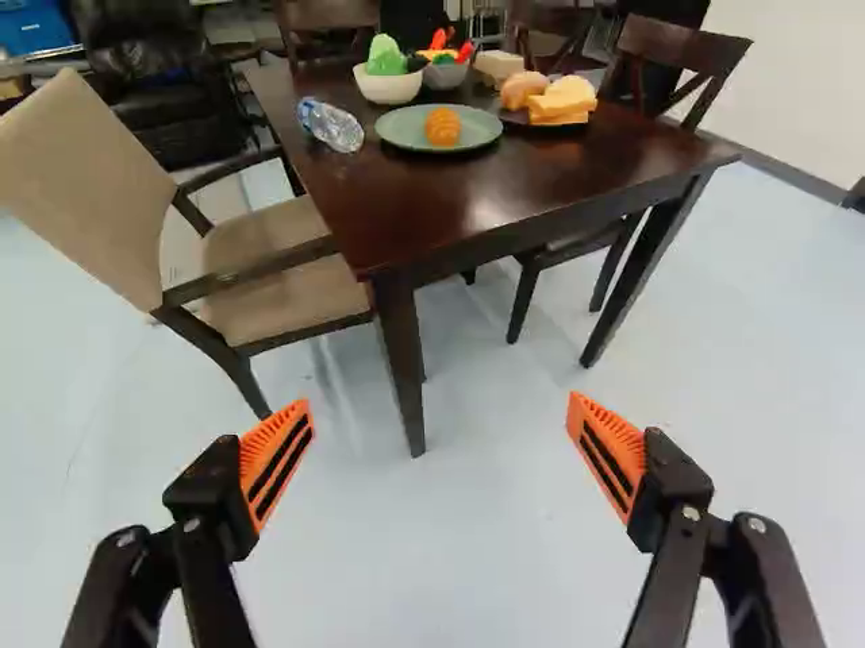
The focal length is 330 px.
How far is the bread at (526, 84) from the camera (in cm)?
75.1
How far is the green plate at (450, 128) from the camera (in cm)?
65.0
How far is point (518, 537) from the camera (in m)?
0.802
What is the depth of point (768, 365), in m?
1.133
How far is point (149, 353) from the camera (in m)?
1.139
